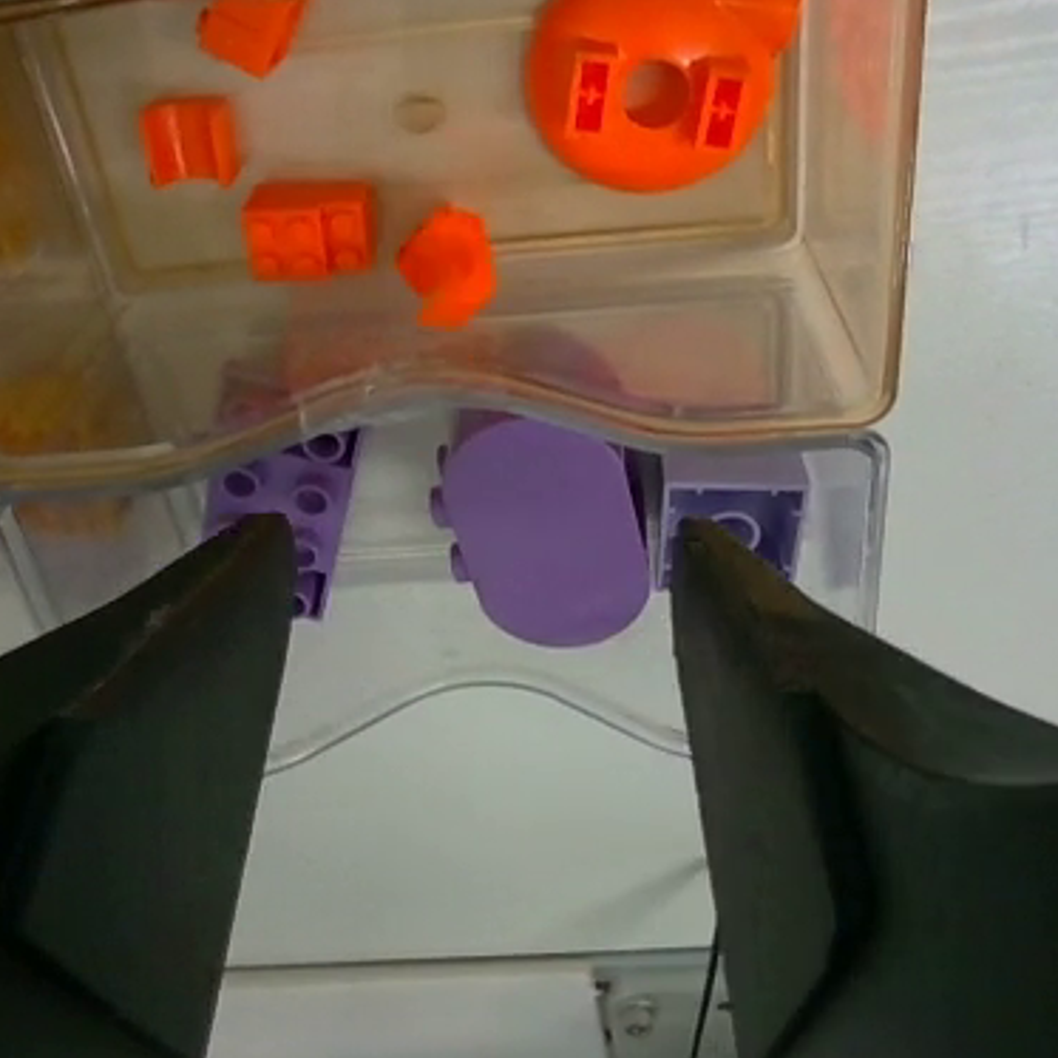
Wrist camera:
### Which border of the image, left or right, is nearer to the purple brick near column 302, row 483?
Left.

### The small orange brick near column 188, row 131 sits toward which compass direction, east or west, if this photo was taken with the camera level and looking south?
East.

### Scanning the photo from top to bottom, which of the purple brick near column 302, row 483 or the small orange brick near column 188, row 131 would you reach last?
The purple brick.

### Sorting the small orange brick near column 188, row 131 and the purple brick near column 302, row 483 by pixel row counted from the top, largest first, which ends up first in the list: the purple brick near column 302, row 483 or the small orange brick near column 188, row 131?
The purple brick.

